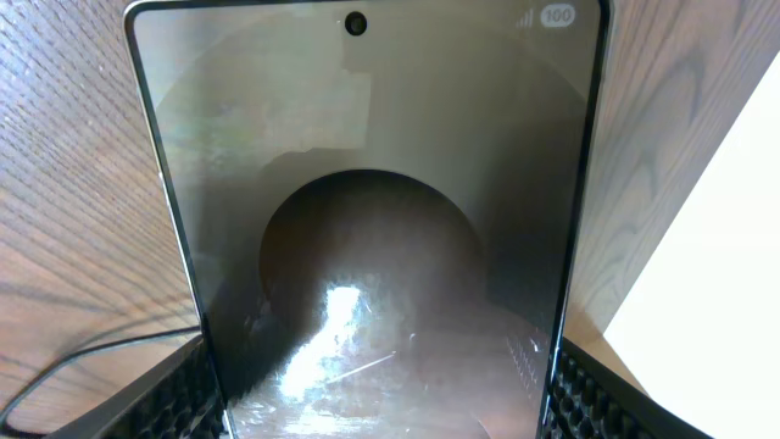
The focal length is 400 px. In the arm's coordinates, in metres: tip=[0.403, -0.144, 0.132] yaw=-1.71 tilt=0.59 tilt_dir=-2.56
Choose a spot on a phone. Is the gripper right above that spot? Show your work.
Phone: pixel (372, 126)
Spot straight below the gripper: (388, 360)
Error right in the image ≈ 0.007 m, ignoring height (the point only appears left of the landing spot because of the viewpoint)
Error up in the image ≈ 0.049 m
Image right, in the arm's axes = (cos(yaw), sin(yaw)) = (cos(-1.71), sin(-1.71)) = (-0.139, -0.990)
Image up, in the arm's axes = (-sin(yaw), cos(yaw)) = (0.990, -0.139)
Move = error right · image right + error up · image up = 0.007 · (-0.139, -0.990) + 0.049 · (0.990, -0.139) = (0.048, -0.014) m
Goal = tip + move = (0.403, -0.144) + (0.048, -0.014) = (0.451, -0.158) m
Distance to move = √(0.048² + (-0.014)²) = 0.050 m
Lined up (within 0.02 m)? 0.050 ≥ 0.02, so no
